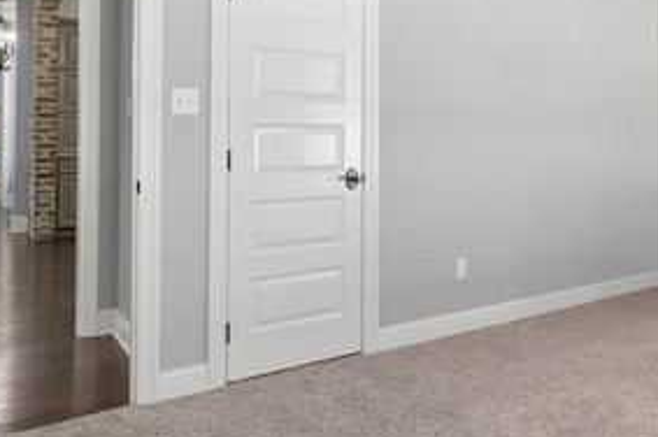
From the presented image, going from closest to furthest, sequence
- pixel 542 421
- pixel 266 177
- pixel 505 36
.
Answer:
pixel 542 421 < pixel 266 177 < pixel 505 36

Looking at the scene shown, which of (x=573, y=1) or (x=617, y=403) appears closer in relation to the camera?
(x=617, y=403)

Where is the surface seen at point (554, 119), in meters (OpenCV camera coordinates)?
(1.55, -0.67, 4.43)

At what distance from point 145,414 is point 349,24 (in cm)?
208

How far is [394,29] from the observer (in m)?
3.70

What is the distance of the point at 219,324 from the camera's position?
132 inches

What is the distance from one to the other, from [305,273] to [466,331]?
115 centimetres

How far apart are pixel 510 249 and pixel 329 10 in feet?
6.36

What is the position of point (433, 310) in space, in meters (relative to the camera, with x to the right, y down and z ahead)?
(0.63, 0.52, 4.04)

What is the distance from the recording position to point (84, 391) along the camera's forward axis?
3.45m

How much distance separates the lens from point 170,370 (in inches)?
129

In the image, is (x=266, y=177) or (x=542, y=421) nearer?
(x=542, y=421)

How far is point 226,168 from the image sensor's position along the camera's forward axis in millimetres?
3307

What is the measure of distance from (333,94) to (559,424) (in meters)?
1.91

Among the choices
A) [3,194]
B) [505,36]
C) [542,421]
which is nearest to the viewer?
[542,421]

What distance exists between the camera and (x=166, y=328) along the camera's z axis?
10.7ft

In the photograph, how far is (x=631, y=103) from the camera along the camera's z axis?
15.9 feet

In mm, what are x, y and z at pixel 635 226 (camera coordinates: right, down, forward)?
(2354, 62, 4980)

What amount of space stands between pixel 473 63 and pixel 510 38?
1.21 ft

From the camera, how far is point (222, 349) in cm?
338

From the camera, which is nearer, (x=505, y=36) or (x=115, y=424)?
(x=115, y=424)

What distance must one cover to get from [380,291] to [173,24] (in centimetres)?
178

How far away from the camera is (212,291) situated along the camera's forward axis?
3.33 meters
